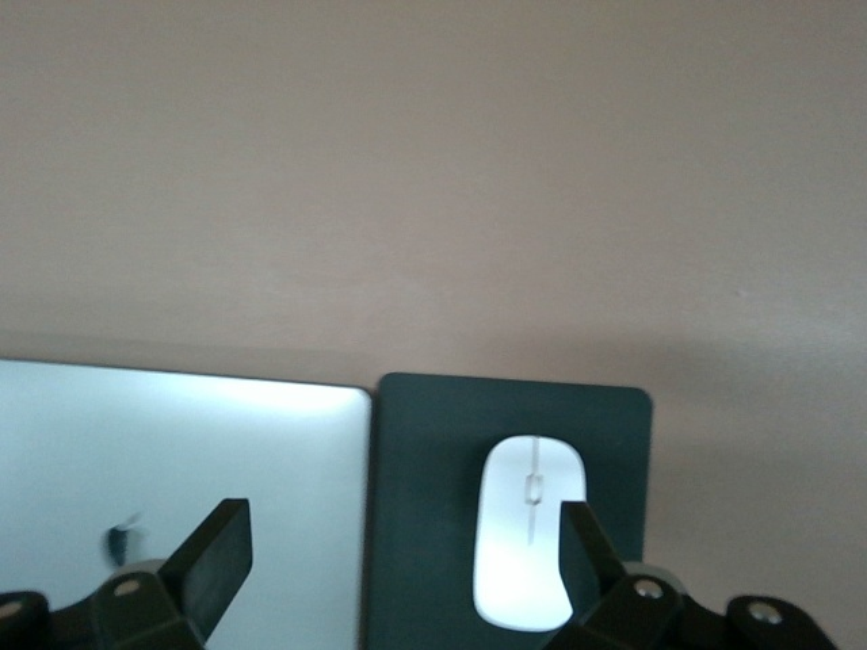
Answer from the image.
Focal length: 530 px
What lateral offset do the fingertips have to make up to be aligned with the mouse located at <534, 473>? Reply in plain English. Something like 6.5 centimetres right.
tcp to the mouse located at <534, 473> along the approach axis, how far
Reply in plain English. Estimated 13.0 centimetres.
